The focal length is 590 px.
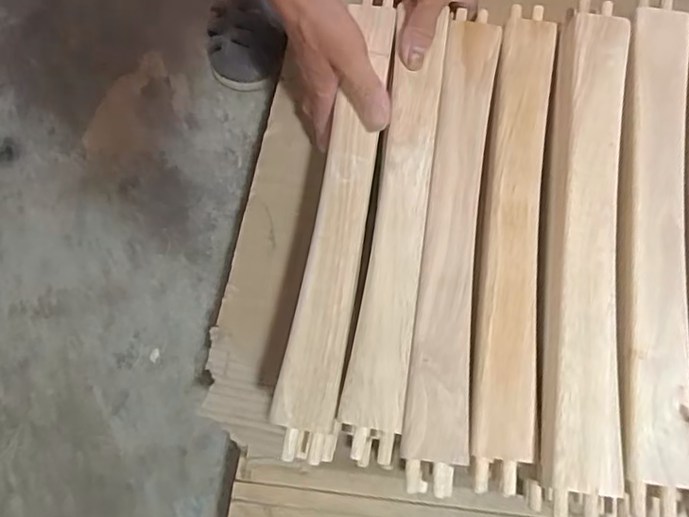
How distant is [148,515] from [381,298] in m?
0.372

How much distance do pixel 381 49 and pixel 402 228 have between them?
173mm

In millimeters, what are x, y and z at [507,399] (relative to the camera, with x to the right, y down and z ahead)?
(118, 100, 433)

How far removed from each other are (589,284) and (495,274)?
0.226 ft

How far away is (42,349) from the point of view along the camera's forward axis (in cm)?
69.0

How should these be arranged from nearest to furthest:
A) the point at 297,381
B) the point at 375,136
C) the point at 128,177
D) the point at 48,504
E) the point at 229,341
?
the point at 297,381 → the point at 375,136 → the point at 229,341 → the point at 48,504 → the point at 128,177

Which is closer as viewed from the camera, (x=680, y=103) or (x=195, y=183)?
(x=680, y=103)

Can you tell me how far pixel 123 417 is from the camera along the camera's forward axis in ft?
2.182

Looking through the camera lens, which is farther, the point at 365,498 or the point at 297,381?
the point at 365,498

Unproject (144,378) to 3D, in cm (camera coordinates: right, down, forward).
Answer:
(-22.1, 13.0, 67.3)

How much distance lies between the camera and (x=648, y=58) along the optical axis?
463 millimetres

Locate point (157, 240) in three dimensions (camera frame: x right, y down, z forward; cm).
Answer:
(-22.4, -2.4, 71.2)

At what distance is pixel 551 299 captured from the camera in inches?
17.52

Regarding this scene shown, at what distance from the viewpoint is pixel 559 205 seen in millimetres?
455

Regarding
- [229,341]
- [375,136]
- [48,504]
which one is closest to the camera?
[375,136]

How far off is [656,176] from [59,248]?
0.646m

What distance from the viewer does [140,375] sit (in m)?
0.673

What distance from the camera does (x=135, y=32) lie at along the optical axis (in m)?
0.774

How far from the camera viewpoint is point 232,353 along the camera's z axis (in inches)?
22.34

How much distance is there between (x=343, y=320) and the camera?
461 millimetres

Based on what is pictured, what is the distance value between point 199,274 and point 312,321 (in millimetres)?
284

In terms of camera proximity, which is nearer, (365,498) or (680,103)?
(680,103)

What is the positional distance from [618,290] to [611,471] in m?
0.121
